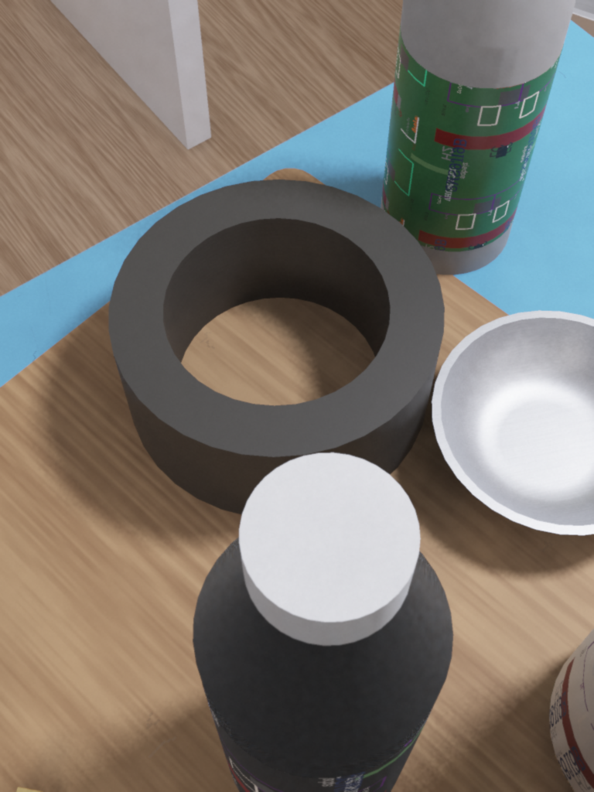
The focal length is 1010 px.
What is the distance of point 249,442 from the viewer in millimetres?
312

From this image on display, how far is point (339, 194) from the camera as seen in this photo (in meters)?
0.362

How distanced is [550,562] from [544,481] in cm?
2.9

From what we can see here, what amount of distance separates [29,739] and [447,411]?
17.3 centimetres

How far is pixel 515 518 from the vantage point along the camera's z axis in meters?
0.325

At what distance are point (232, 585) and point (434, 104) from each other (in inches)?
7.86

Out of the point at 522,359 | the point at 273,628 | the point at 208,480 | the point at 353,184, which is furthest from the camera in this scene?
the point at 353,184

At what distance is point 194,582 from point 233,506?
2.9 cm

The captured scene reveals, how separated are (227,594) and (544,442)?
0.196m

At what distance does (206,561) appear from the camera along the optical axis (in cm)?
34.3

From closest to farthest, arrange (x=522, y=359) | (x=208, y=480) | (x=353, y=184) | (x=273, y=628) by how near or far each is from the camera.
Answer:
(x=273, y=628) < (x=208, y=480) < (x=522, y=359) < (x=353, y=184)

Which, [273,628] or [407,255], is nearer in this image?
[273,628]

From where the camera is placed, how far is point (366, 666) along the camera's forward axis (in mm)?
183

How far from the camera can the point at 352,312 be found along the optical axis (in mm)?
385

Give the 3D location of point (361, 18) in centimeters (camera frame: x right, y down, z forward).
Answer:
(11.9, -69.3, 185.7)

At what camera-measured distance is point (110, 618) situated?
333mm

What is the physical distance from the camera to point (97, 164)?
1.679m

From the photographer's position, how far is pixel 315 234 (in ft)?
1.183

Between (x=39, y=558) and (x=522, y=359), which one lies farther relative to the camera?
(x=522, y=359)

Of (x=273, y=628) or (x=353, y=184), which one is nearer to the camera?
(x=273, y=628)

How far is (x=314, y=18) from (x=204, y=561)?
5.547 ft

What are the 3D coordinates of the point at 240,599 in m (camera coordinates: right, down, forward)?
(-0.011, 0.038, 0.188)

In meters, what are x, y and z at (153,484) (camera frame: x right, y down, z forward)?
(-0.051, 0.031, 0.358)
